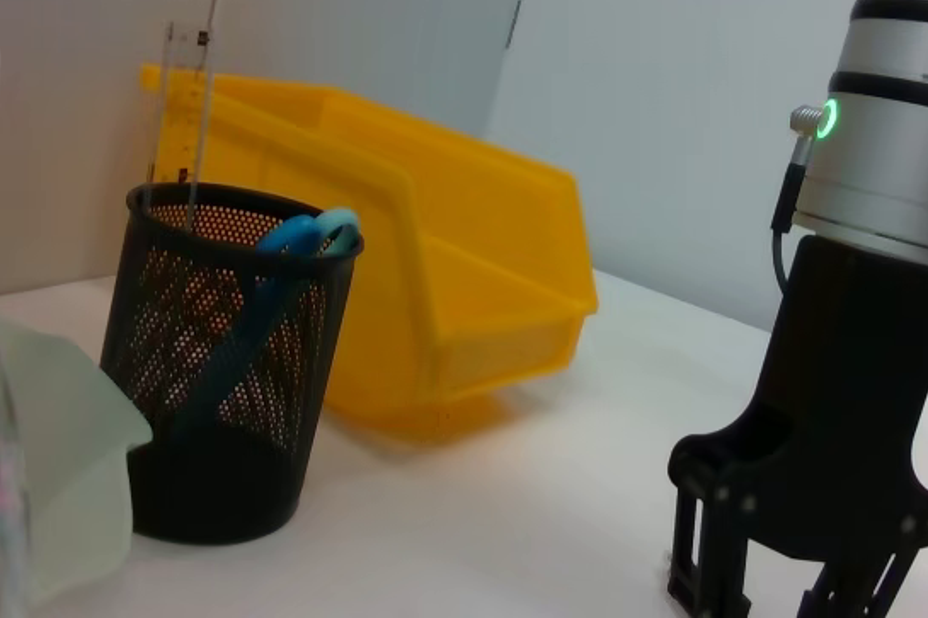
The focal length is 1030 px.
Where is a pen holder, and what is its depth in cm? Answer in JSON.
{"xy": [223, 329], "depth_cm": 33.5}
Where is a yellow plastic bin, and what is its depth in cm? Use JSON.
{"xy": [472, 298], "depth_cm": 56.4}
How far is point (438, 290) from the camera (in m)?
0.58
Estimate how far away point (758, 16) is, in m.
0.84
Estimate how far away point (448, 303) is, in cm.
57.2
